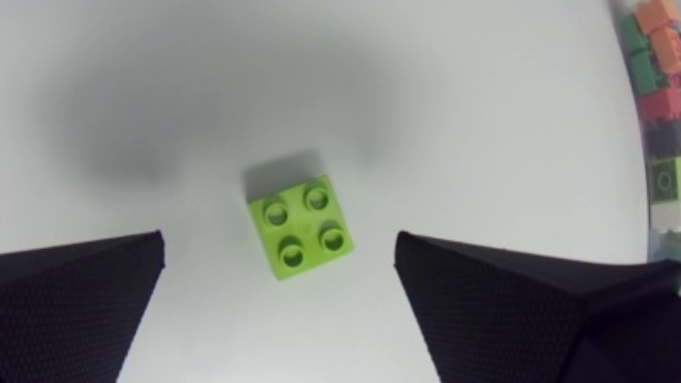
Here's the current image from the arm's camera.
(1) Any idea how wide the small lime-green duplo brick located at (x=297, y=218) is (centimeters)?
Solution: 3.1 cm.
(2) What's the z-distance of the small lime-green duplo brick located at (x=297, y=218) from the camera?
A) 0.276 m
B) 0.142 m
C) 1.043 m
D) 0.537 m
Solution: B) 0.142 m
